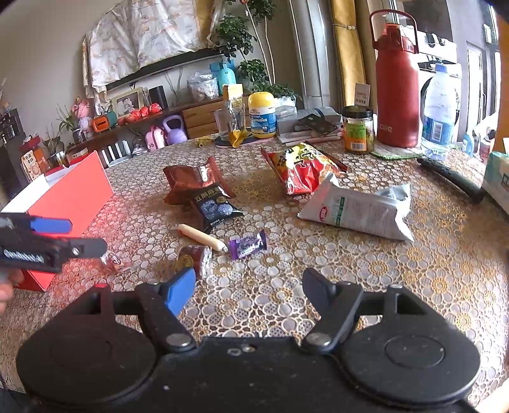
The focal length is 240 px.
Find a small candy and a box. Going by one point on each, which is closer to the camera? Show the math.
Small candy: at (247, 244), depth ~ 23.4 cm
Box: at (73, 197), depth ~ 31.5 cm
Depths: 23.4 < 31.5
Closer: small candy
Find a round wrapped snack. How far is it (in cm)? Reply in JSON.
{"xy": [194, 259], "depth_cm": 20.9}
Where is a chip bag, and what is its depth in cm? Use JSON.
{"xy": [302, 170], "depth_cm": 30.2}
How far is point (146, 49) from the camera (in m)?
1.299
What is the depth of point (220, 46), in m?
1.344
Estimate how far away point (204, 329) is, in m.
0.175
